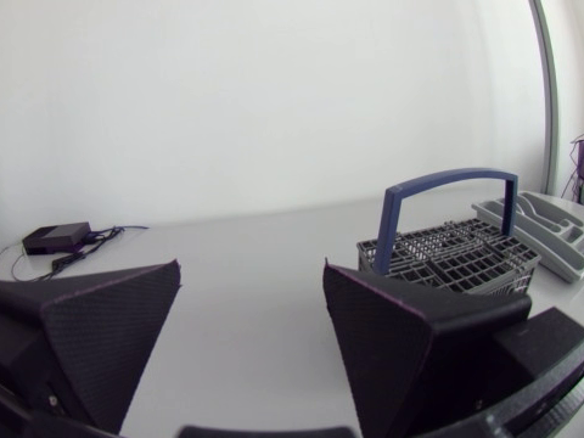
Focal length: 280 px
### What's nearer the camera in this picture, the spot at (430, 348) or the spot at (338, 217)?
the spot at (430, 348)

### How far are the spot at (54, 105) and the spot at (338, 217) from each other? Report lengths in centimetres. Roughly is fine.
approximately 97 cm

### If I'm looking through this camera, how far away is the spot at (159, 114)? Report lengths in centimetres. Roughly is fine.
approximately 67 cm

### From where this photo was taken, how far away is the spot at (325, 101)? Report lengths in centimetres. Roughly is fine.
approximately 74 cm

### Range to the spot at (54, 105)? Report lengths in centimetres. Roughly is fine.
approximately 58 cm

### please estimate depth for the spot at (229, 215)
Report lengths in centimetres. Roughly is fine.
approximately 81 cm

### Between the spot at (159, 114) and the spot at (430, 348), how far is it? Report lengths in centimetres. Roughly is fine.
approximately 80 cm

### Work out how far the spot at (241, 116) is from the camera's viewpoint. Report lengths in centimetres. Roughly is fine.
approximately 71 cm

